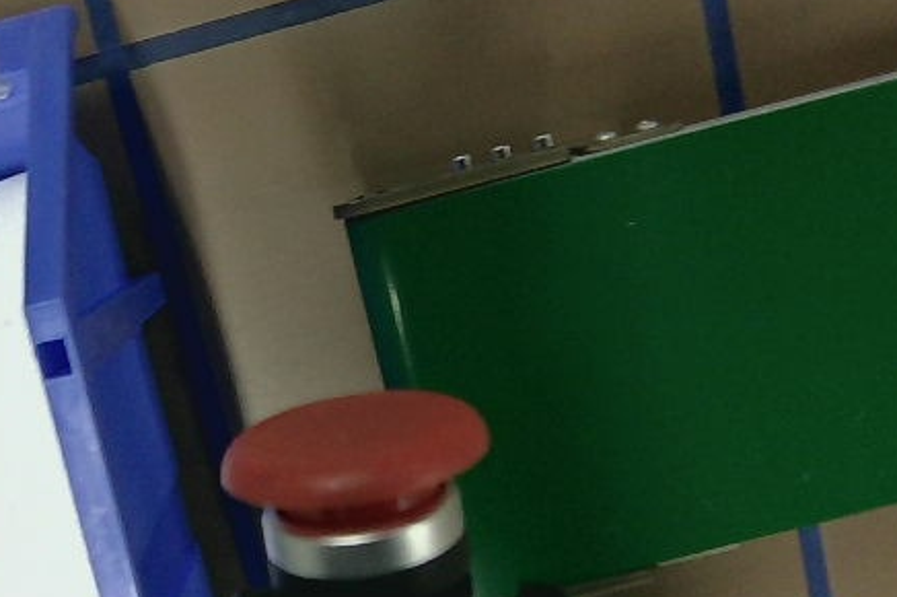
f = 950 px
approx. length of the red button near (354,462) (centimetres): 3.9
